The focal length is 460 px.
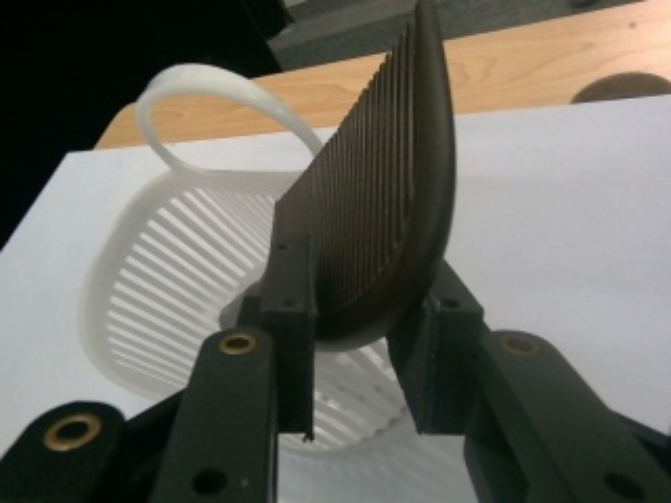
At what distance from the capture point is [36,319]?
1.220 ft

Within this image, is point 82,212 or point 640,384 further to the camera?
point 82,212

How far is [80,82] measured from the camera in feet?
3.77

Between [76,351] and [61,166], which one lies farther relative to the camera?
[61,166]

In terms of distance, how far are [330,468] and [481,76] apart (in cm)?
26.0

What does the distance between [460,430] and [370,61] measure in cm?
34.5

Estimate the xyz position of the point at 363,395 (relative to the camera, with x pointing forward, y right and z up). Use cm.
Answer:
(17.1, 1.0, -5.4)

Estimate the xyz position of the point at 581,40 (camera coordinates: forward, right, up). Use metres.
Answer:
(0.287, 0.150, 0.129)

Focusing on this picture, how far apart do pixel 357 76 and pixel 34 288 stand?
1.126ft

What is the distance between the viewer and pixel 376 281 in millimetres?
80

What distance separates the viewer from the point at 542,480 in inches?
2.12

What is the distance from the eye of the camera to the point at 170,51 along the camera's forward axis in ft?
4.46

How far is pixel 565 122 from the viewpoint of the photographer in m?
0.24

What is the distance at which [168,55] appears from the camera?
1359 millimetres

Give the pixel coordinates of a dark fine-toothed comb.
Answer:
[386,189]

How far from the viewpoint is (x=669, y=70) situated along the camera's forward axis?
0.822ft

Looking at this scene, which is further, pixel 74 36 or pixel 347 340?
pixel 74 36

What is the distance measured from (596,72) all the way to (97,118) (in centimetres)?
124.8
